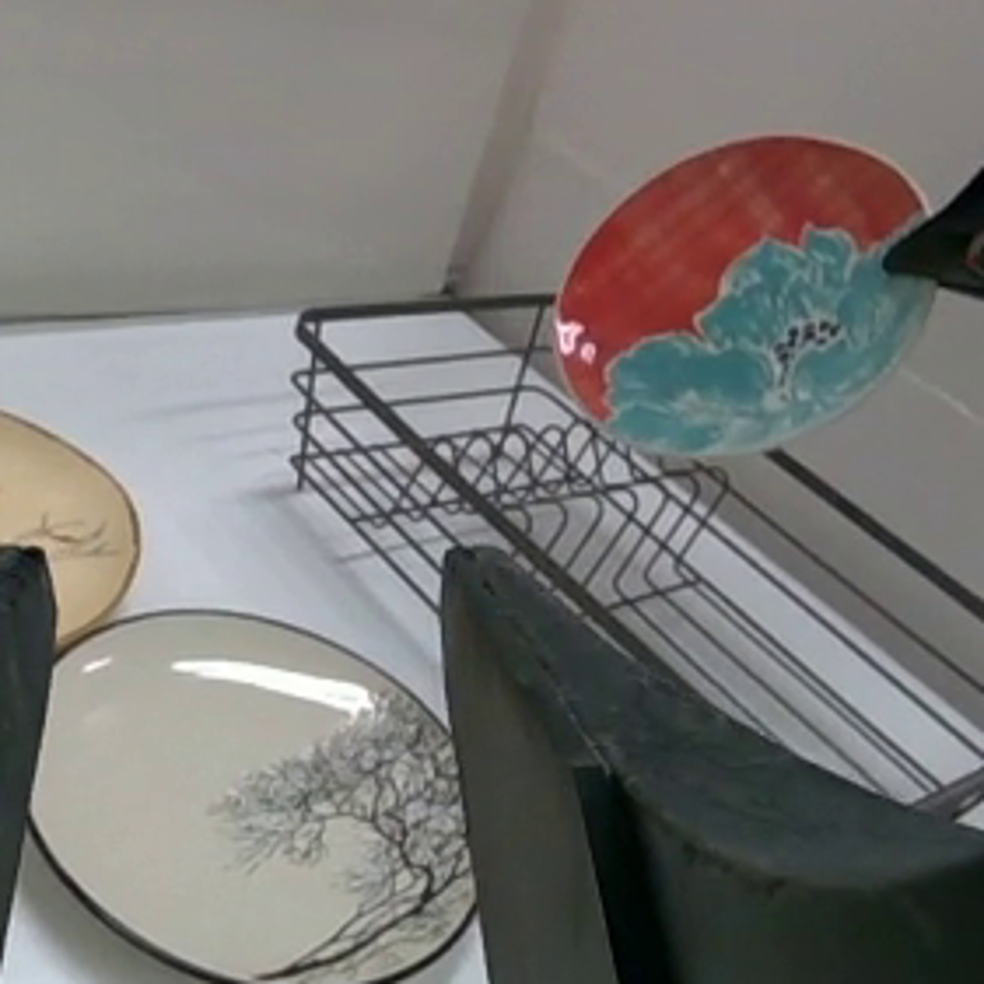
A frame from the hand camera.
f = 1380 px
- To slide the red-and-teal plate near <730, 309> to the horizontal centre of the photo, which way should it move, left or right?
a. left
b. right
- a
- The red-and-teal plate near <730, 309> should sit in the middle of the final image. Trimming is not allowed, only adding canvas: which side, left or right?
a. left
b. right
- b
- Suppose the image were accidentally flipped top-to-bottom. On which side of centre would the rack near <747, 576> then be, left or right?
a. left
b. right
- b
- Does the left half of the photo contain more or less of the rack near <747, 576> than the right half?
a. more
b. less
- b
